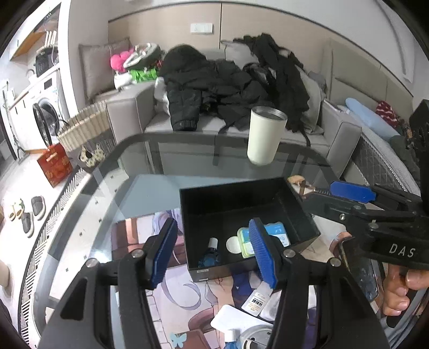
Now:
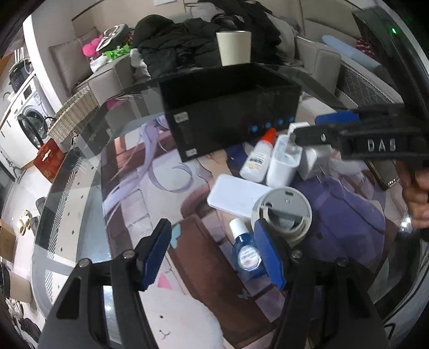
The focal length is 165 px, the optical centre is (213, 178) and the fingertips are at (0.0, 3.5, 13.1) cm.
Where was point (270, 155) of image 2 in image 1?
[267, 301]
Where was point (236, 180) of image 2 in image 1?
[237, 311]
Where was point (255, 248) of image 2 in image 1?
out of view
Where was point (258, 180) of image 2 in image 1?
[254, 315]
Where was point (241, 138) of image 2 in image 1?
[249, 267]
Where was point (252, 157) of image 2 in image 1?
[255, 298]
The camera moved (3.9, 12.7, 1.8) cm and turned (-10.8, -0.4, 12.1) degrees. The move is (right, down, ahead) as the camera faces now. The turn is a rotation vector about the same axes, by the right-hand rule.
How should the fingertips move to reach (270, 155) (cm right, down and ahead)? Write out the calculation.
In image 1: (267, 301)
Lens distortion: too large to triangulate
Depth by eye ≈ 17.4 cm
Right of the camera ≈ 6.3 cm
Down from the camera ≈ -2.5 cm
From the fingertips = (right, down, depth) − fingertips = (6.3, -2.5, 17.4) − (0.0, 3.5, 13.1) = (6.3, -6.0, 4.3) cm
If I closed now, would that point be between the fingertips? no
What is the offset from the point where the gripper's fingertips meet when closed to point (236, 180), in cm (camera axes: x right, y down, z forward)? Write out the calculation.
In image 1: (237, 311)
Lens distortion: too large to triangulate
Depth by eye ≈ 17.1 cm
Right of the camera = (x − centre x) × depth / focal length = (236 − 213) × 17.1 / 165 = 2.4 cm
Down from the camera = (y − centre y) × depth / focal length = (180 − 178) × 17.1 / 165 = 0.2 cm
From the fingertips = (right, down, depth) − fingertips = (2.4, 0.2, 17.1) − (0.0, 3.5, 13.1) = (2.4, -3.3, 4.0) cm
If I closed now, would that point be between the fingertips? no
